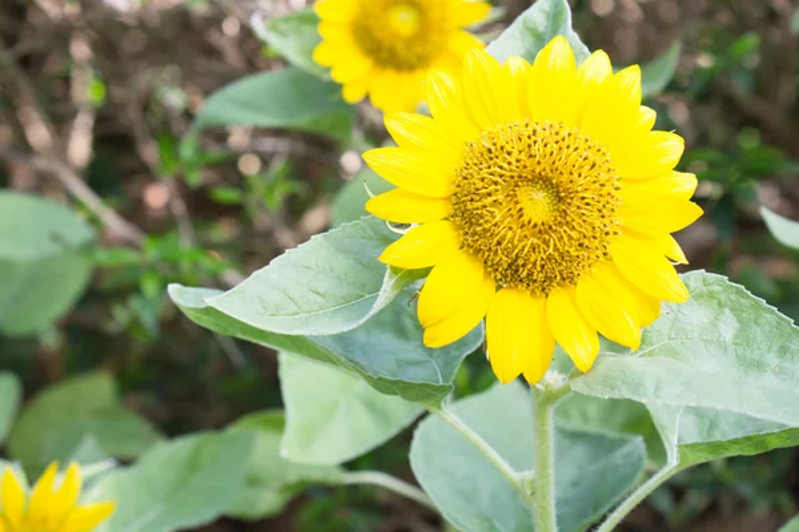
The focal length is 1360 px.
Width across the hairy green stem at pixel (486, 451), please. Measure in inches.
About 0.2 inches, judging by the image.
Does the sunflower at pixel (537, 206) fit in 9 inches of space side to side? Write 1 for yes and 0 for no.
1
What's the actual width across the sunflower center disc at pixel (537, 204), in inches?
Close to 2.5 inches.
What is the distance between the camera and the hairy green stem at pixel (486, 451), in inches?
That's 21.5 inches.
